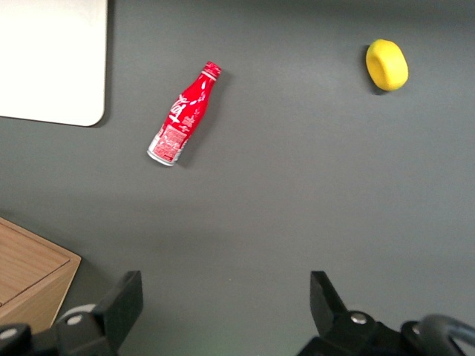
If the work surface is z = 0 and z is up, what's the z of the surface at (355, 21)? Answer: 0.0in
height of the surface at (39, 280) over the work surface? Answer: 3.9in
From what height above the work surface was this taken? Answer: 20.7in
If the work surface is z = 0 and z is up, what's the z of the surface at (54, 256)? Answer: 1.6in
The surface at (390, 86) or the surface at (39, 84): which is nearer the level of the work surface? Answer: the surface at (39, 84)
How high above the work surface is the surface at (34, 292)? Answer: 4.8in
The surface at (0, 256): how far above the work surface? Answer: 3.3in
